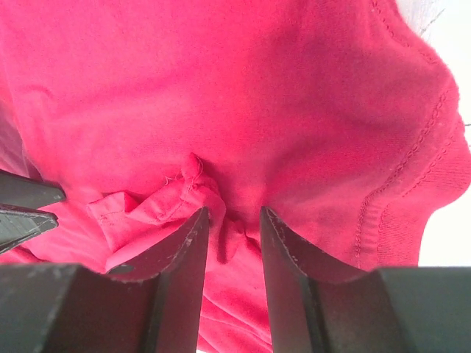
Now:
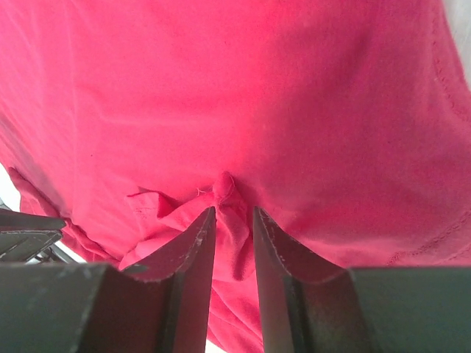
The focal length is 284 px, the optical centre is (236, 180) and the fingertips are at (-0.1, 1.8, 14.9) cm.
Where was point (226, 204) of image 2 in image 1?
[198, 183]
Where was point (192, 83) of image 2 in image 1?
[142, 65]
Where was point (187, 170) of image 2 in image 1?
[149, 161]
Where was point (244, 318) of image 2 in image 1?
[232, 311]
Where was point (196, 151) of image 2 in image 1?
[156, 138]
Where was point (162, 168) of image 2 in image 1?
[123, 164]
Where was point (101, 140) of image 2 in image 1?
[52, 147]
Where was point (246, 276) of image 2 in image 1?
[229, 257]
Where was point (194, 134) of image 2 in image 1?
[151, 119]
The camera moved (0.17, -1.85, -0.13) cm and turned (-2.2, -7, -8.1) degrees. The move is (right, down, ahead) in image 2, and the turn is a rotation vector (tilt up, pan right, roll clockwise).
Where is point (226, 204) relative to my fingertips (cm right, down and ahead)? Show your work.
Same point in image 1: (198, 183)
Lens distortion: small
With the camera's turn undone = (198, 183) rotated by (2.2, 7, 8.1) degrees = (234, 169)
Parallax in y = 169 - 204 = -35 px
Pixels from centre = 169 - 180 = -11 px
Depth = (focal length · move down - pixels from centre · move ahead) / parallax = (284 · (-1.85) - (-11) · (-0.13)) / (-35) = (-525.4 - 1.43) / (-35) = -526.83 / (-35) = 15.1 cm
Right of the camera = (x - centre x) · depth / focal length = (226 - 236) · 15.1 / 284 = -0.5 cm
Down from the camera = (y - centre y) · depth / focal length = (204 - 180) · 15.1 / 284 = 1.3 cm
From the fingertips = (right, down, depth) - fingertips = (-0.5, 1.3, 15.1) - (-0.1, 1.8, 14.9) = (-0.4, -0.5, 0.2) cm
Between the fingers? yes
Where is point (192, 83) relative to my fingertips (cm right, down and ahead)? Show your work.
Same point in image 1: (142, 65)
Lens distortion: small
With the camera's turn undone = (142, 65) rotated by (2.2, 7, 8.1) degrees = (195, 46)
Parallax in y = 46 - 83 = -37 px
Pixels from centre = 46 - 180 = -134 px
Depth = (focal length · move down - pixels from centre · move ahead) / parallax = (284 · (-1.85) - (-134) · (-0.13)) / (-37) = (-525.4 - 17.42) / (-37) = -542.82 / (-37) = 14.7 cm
Right of the camera = (x - centre x) · depth / focal length = (192 - 236) · 14.7 / 284 = -2.3 cm
Down from the camera = (y - centre y) · depth / focal length = (83 - 180) · 14.7 / 284 = -5.0 cm
From the fingertips = (right, down, depth) - fingertips = (-2.3, -5.0, 14.7) - (-0.1, 1.8, 14.9) = (-2.2, -6.8, -0.2) cm
Between the fingers? no
